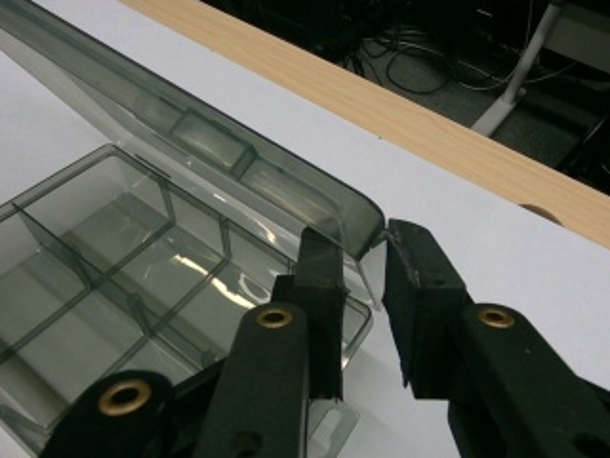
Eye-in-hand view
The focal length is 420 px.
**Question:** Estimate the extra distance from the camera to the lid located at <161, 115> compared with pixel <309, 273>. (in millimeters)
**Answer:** 26 mm

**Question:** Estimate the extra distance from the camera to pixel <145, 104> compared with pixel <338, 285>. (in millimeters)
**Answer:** 31 mm

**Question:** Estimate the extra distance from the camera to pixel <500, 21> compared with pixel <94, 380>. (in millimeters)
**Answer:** 1387 mm

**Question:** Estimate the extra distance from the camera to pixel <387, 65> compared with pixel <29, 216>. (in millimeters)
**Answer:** 1395 mm

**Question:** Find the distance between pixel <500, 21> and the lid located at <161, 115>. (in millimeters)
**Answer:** 1880 mm

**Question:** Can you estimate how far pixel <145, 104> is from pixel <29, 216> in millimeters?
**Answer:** 164 mm

